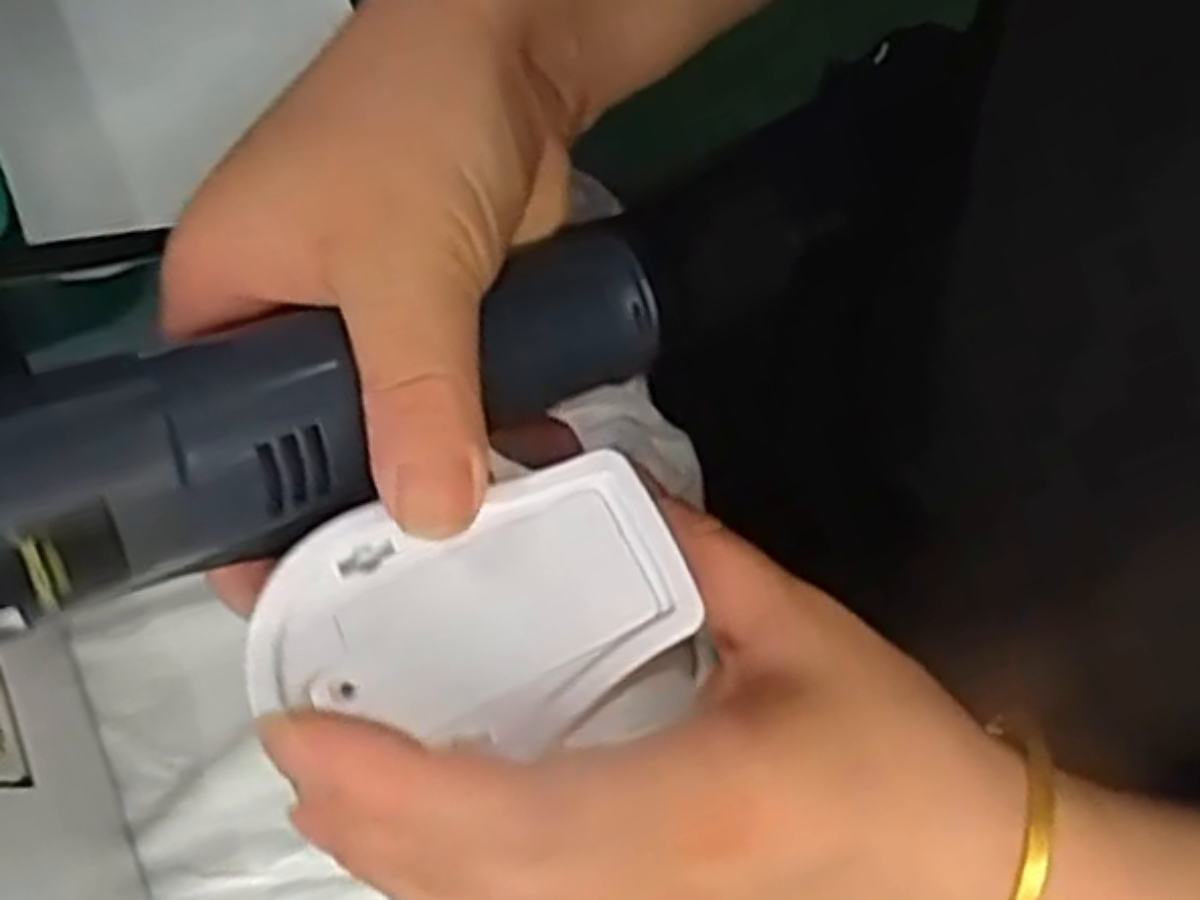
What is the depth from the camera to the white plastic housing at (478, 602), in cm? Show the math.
Edges: (245, 682), (691, 576)
Real span across the line of sight ≈ 9.5 cm
Apparent span = √((691 - 245)² + (682 - 576)²) = 458 px
Focal length ≈ 1210 px
Depth = focal length × real span / apparent span = 1210 × 9.5 / 458 = 25.1 cm
